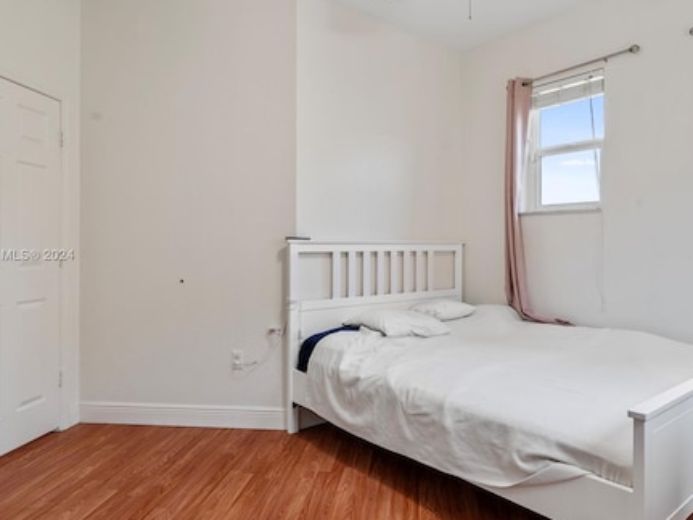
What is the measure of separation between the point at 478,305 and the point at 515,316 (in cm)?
45

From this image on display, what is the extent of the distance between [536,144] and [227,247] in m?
2.41

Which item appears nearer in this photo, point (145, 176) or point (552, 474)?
point (552, 474)

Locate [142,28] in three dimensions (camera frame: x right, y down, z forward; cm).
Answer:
(-132, -152, 298)

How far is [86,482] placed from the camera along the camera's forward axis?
7.39 ft

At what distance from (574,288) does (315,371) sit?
1.88m

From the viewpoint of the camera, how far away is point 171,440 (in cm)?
274

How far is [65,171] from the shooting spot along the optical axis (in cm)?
294

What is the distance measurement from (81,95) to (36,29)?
0.41 meters

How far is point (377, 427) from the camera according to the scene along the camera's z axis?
2123 millimetres

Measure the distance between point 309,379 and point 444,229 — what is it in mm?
1781

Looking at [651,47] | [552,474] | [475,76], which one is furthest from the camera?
[475,76]

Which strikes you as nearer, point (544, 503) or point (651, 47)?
point (544, 503)

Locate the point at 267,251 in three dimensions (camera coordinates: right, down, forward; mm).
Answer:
(-497, -54, 2904)

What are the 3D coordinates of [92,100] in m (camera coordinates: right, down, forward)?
(-1.65, -1.05, 3.02)

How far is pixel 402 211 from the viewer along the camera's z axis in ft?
11.3

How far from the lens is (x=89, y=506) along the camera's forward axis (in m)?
2.03

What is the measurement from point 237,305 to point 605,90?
2.84 meters

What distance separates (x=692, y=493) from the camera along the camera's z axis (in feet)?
4.68

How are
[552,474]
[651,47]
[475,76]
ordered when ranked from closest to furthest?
1. [552,474]
2. [651,47]
3. [475,76]

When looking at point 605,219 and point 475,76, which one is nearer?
point 605,219

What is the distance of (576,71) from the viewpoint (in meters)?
2.90

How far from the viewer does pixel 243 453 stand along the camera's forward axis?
2.54 m
